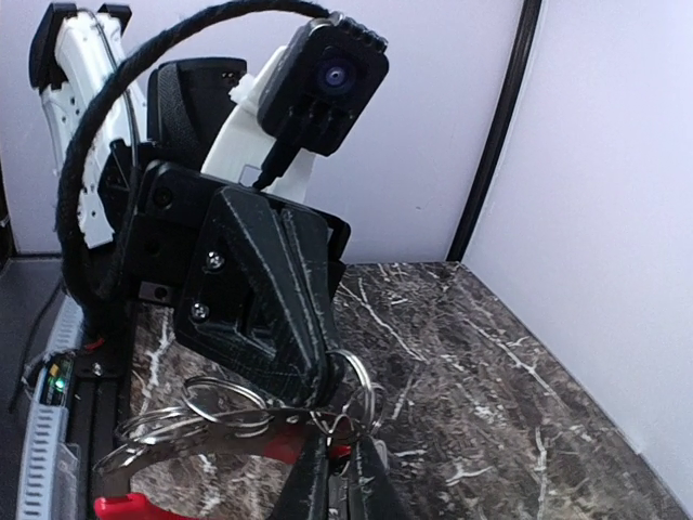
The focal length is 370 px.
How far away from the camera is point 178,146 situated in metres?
0.197

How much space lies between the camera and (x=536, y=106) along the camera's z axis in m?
0.668

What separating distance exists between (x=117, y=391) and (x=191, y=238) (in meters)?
0.357

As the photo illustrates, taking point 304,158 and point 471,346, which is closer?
point 304,158

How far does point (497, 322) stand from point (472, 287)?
0.119 meters

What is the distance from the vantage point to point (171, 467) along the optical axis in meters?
0.321

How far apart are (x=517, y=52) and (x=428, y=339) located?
2.127ft

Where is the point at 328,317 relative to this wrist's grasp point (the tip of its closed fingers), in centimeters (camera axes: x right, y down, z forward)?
(-0.3, -3.5, 1.3)

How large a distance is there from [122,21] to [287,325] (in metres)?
0.399

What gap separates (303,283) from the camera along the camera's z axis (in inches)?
4.50

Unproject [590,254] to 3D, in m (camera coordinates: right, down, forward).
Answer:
(0.467, -0.013, 0.573)

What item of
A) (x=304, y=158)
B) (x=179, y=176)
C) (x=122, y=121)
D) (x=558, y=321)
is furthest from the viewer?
(x=558, y=321)

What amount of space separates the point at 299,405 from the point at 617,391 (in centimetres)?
67.8

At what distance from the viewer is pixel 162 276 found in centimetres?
14.3

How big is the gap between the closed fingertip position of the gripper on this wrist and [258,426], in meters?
0.029

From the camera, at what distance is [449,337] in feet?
2.013

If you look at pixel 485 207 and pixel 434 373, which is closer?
pixel 434 373

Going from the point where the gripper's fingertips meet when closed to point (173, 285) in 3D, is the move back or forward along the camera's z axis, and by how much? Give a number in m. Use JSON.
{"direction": "forward", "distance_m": 0.056}

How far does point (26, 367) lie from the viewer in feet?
1.159

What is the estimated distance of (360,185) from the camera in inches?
28.95

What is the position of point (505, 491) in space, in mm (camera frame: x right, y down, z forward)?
(207, 281, 362)

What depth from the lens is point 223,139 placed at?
0.495 ft

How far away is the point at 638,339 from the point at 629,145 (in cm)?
33.1

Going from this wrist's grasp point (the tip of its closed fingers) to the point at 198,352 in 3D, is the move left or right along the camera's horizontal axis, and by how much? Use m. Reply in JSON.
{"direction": "left", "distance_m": 0.052}

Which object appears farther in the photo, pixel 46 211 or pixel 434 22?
pixel 434 22

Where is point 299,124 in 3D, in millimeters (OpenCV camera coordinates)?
(-14, -52, 134)

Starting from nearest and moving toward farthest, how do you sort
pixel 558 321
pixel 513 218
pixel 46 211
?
pixel 46 211 → pixel 558 321 → pixel 513 218
